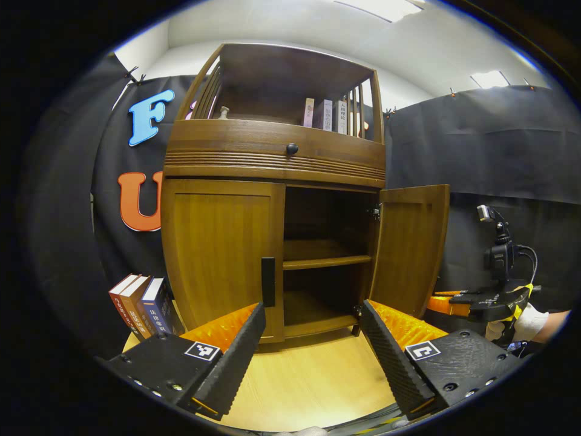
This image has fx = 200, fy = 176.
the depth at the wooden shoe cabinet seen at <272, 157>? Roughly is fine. ~38 centimetres.
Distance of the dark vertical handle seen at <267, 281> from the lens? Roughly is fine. ~40 centimetres.
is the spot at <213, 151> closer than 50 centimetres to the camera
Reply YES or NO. YES.
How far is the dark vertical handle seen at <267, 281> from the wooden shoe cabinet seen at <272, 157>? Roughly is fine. ~30 centimetres.
